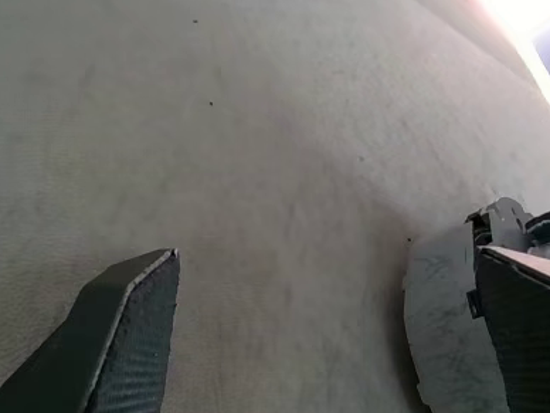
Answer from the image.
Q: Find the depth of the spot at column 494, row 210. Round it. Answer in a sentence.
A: That's 0.17 m.
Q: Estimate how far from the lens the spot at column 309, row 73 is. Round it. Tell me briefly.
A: 0.20 m from the camera.
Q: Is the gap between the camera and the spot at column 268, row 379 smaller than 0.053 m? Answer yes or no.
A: No
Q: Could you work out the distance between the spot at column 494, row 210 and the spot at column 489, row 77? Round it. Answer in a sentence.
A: I'd say 0.27 m.
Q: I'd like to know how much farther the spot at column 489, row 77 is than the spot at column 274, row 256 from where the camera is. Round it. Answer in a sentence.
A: That's about 0.27 m.
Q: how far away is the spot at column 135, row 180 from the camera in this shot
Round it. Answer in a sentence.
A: The spot at column 135, row 180 sits about 0.12 m away.
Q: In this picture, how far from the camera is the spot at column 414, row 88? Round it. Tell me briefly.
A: Looks like 0.28 m.
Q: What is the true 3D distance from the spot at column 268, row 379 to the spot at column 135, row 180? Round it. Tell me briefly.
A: About 0.05 m, straight-line.
